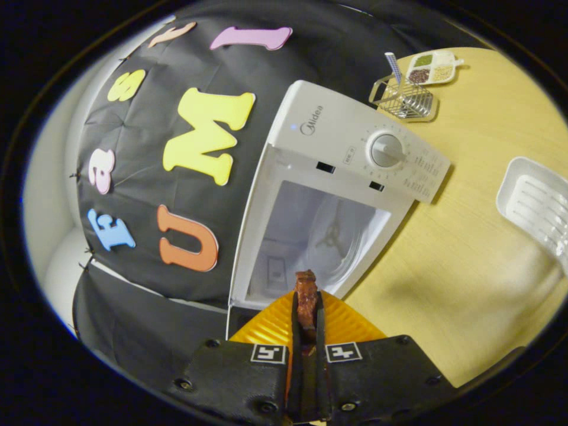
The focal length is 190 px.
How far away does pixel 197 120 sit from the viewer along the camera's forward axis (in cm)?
53.8

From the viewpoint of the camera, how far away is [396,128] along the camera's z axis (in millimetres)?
151

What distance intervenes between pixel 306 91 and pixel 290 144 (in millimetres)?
61

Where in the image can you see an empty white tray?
[544,210]

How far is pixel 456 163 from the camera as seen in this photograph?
0.596ft

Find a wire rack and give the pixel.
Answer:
(404, 100)

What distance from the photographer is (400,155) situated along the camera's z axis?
17.3 cm

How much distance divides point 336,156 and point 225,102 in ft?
1.81

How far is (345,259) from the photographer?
1.124 feet

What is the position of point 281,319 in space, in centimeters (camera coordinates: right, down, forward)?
(-0.3, 7.0, 9.4)

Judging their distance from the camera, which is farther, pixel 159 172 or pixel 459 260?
pixel 159 172

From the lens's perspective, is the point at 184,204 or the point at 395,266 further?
the point at 184,204

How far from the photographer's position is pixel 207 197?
2.043ft

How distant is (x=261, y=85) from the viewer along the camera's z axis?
0.48 metres

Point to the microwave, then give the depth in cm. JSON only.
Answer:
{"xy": [345, 177], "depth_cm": 22.0}

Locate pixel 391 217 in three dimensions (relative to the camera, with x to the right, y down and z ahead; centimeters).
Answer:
(16.8, 0.7, 26.0)

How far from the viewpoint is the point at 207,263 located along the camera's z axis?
27.42 inches

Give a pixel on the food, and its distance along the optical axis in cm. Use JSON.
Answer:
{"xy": [306, 295], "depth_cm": 11.7}

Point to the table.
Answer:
(470, 254)

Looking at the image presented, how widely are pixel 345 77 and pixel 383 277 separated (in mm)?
675

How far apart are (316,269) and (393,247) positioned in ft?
0.63

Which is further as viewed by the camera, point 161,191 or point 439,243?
point 161,191
